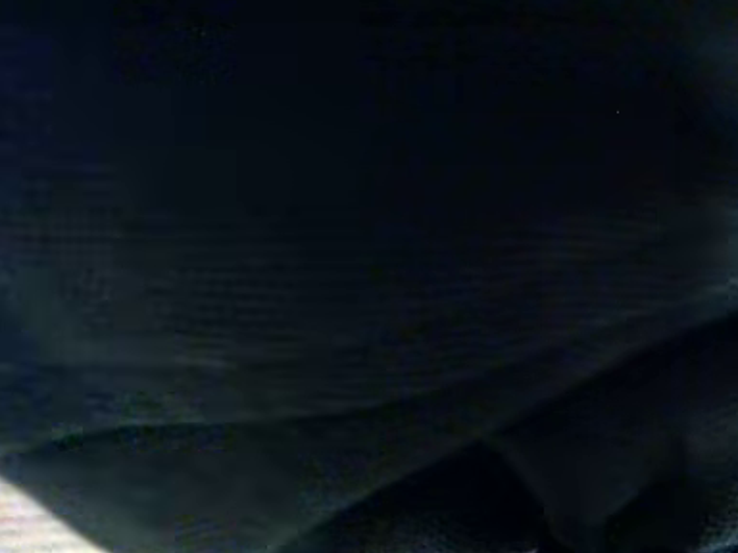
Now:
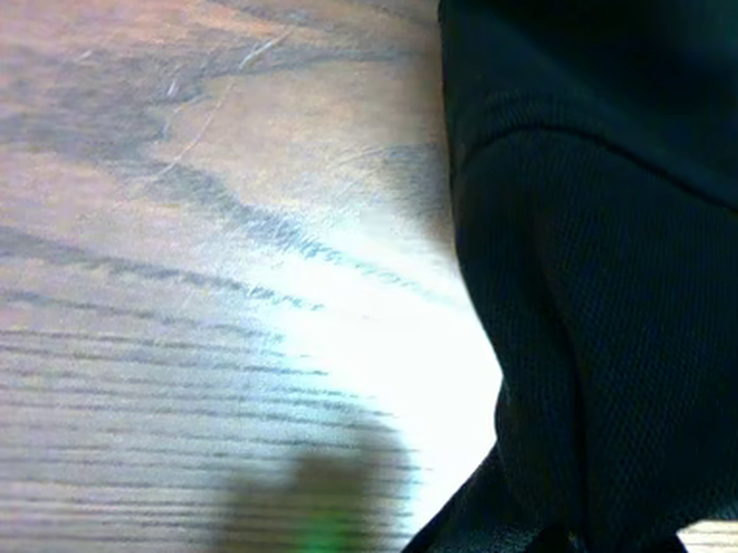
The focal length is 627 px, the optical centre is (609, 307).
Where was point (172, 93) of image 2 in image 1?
out of view
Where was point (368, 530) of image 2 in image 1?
out of view
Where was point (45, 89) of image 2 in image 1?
out of view
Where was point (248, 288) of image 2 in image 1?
out of view
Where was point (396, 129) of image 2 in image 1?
out of view
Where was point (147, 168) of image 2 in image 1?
out of view
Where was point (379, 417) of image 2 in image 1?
out of view
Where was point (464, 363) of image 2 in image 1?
out of view
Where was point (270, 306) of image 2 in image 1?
out of view
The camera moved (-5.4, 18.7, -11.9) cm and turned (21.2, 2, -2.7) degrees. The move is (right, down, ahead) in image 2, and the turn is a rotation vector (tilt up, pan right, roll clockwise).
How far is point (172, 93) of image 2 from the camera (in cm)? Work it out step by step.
In image 1: out of view, so can't triangulate
Depth ≈ 17.4 cm
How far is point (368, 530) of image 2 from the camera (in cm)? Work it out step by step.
In image 1: out of view, so can't triangulate
Depth ≈ 21.9 cm
